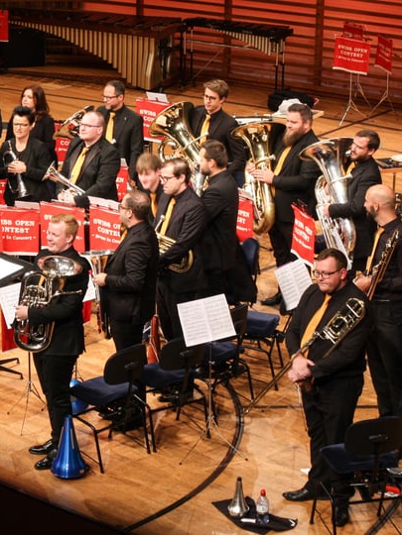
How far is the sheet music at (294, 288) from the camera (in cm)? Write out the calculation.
Endpoints: (283, 264), (295, 308)
Actual size ≈ 29.1 cm
Size in pixels = sqrt((295 - 283)^2 + (308 - 264)^2) = 46 px
Focal length ≈ 1140 px
Depth = focal length * actual size / size in pixels = 1140 * 29.1 / 46 = 721.2 cm
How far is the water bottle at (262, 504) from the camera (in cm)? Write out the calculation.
Endpoints: (261, 488), (263, 524)
Actual size ≈ 19.9 cm
Size in pixels = sqrt((263 - 261)^2 + (524 - 488)^2) = 36 px
Depth = focal length * actual size / size in pixels = 1140 * 19.9 / 36 = 630.2 cm
